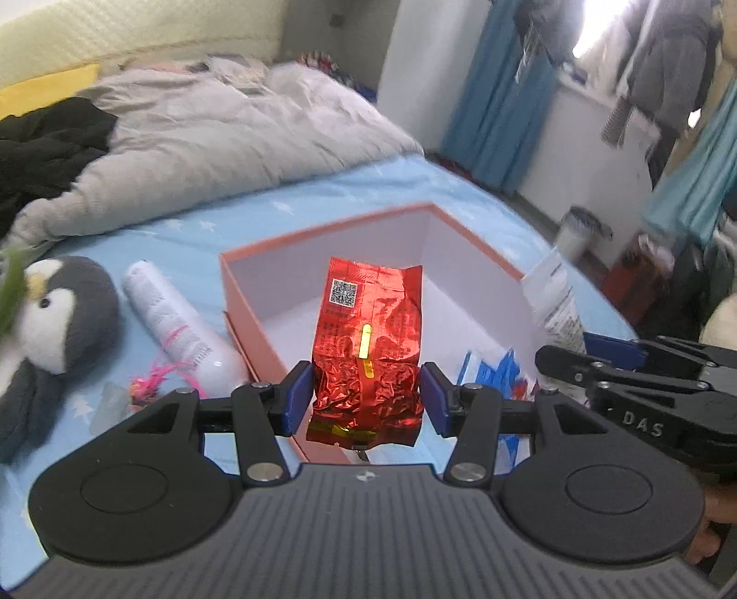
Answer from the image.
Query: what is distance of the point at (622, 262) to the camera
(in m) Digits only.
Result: 1.28
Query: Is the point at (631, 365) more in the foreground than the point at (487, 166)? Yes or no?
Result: yes
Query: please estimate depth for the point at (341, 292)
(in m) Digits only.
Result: 0.18
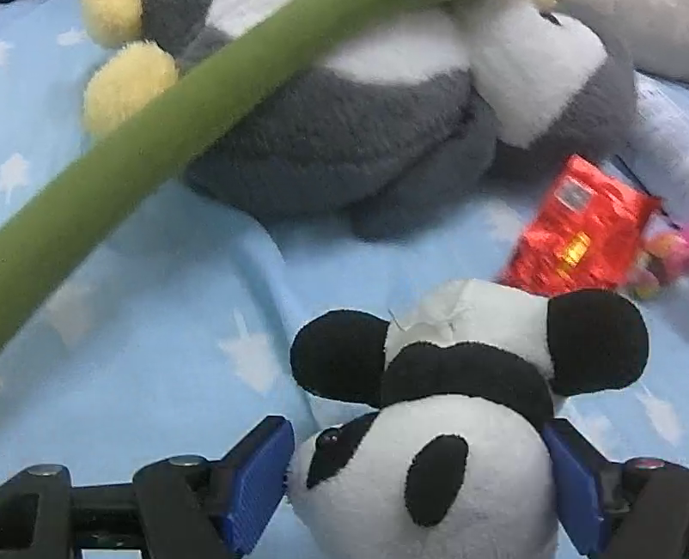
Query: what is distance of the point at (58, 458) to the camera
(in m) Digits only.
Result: 0.19
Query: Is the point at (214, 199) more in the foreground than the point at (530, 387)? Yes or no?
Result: no
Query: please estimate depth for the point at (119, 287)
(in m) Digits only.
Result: 0.25
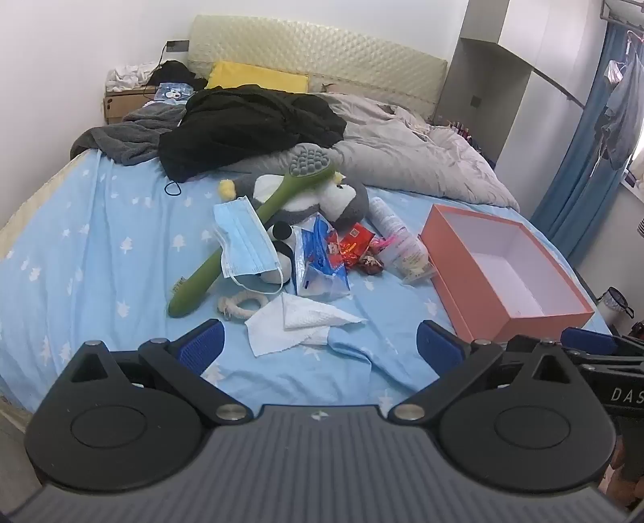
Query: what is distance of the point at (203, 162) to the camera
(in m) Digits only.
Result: 0.71
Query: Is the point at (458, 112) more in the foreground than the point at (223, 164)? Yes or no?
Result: no
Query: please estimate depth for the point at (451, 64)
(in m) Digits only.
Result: 1.76
